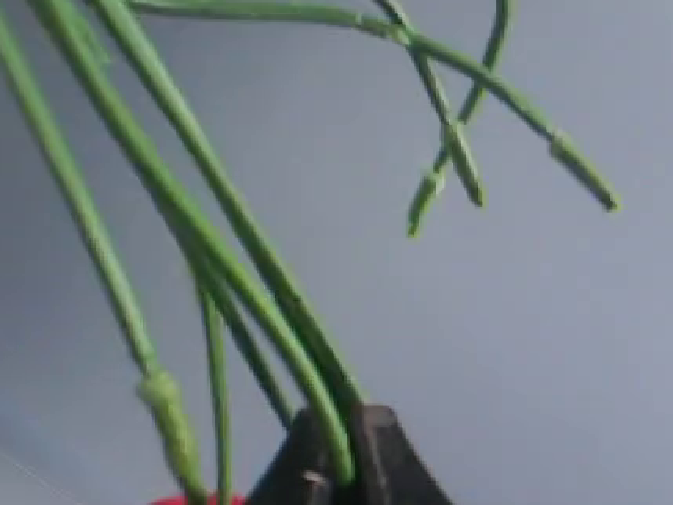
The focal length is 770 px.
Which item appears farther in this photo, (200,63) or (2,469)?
(2,469)

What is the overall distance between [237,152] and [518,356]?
37.9 centimetres

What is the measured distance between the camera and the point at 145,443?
957mm

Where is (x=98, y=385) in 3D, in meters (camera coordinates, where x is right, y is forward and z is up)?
(-0.287, 0.940, -0.160)

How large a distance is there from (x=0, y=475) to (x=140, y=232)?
390 mm

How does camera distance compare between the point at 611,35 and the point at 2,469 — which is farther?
the point at 2,469

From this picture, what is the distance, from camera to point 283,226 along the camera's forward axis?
84.5 cm

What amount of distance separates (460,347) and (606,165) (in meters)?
0.248

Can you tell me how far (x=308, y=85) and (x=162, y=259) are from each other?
0.855 ft

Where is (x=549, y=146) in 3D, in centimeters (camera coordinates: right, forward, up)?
(21.5, 77.7, 10.7)

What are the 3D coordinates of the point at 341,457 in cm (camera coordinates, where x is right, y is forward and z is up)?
(0.1, 10.0, -2.6)

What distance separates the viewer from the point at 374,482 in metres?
0.092

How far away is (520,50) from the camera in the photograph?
75.3 cm

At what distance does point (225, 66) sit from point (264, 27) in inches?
2.27

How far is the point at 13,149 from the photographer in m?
0.859

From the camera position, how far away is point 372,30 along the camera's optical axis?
765mm

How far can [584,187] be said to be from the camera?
0.786 metres

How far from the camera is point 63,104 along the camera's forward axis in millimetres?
838

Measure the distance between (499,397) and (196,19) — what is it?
521 millimetres

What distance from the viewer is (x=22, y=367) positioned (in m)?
0.945
